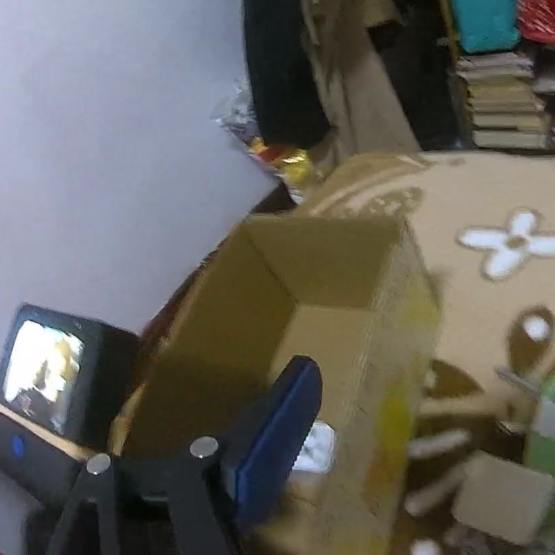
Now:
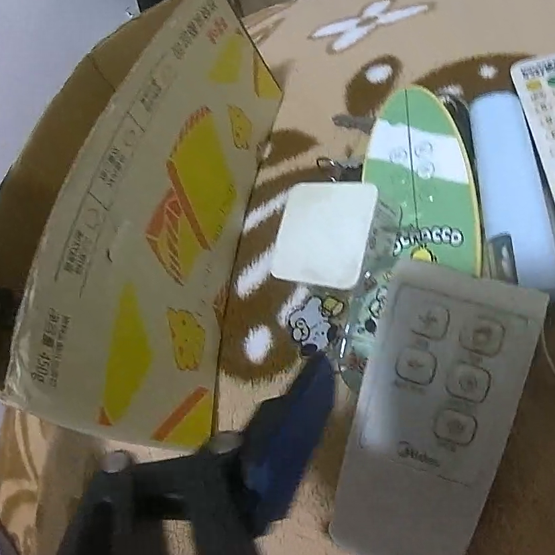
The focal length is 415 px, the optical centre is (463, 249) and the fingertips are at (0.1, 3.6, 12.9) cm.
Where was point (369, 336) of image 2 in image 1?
out of view
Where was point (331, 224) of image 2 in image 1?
[511, 500]
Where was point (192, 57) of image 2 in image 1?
[393, 324]
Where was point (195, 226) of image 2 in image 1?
[386, 469]
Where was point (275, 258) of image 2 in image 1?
[457, 507]
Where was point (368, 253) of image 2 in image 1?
[539, 524]
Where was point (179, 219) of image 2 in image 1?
[379, 469]
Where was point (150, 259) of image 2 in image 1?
[362, 509]
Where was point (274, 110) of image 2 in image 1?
[434, 334]
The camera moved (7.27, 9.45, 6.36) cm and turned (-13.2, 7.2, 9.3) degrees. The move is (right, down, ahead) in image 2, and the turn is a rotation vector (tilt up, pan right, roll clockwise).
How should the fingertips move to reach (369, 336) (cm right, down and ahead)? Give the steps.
In image 1: out of view, so can't triangulate
Estimated depth ≈ 13.9 cm
Right of the camera ≈ -3.3 cm
Down from the camera ≈ 3.0 cm
Offset = (right, down, depth) - fingertips = (-3.3, 3.0, 13.9) - (0.1, 3.6, 12.9) = (-3.4, -0.6, 1.0) cm
Is that point where the fingertips would close? maybe
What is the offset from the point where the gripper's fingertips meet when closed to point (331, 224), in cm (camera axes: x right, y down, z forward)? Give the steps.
In image 1: (511, 500)
Lens distortion: too large to triangulate
Estimated depth ≈ 16.2 cm
Right of the camera ≈ -5.4 cm
Down from the camera ≈ -1.0 cm
Offset = (right, down, depth) - fingertips = (-5.4, -1.0, 16.2) - (0.1, 3.6, 12.9) = (-5.5, -4.6, 3.3) cm
Is that point where the fingertips would close? no
